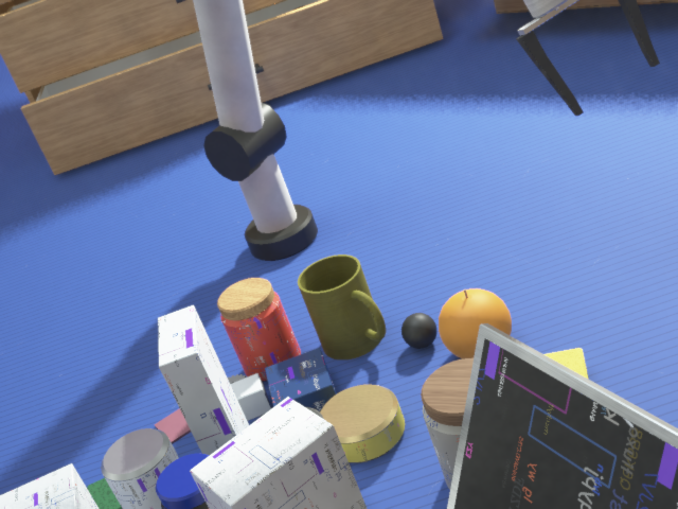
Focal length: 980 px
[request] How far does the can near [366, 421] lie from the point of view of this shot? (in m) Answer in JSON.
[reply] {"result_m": 0.967}
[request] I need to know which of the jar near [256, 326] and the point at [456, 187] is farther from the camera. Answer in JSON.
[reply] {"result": "point at [456, 187]"}
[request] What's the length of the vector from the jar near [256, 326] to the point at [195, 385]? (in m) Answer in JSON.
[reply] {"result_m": 0.183}
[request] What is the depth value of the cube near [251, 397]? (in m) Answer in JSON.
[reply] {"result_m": 1.069}
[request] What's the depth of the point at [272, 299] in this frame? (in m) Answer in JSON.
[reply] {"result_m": 1.101}
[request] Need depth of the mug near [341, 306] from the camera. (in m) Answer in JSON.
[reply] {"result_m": 1.085}
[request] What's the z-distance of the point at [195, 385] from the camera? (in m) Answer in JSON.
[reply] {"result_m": 0.916}
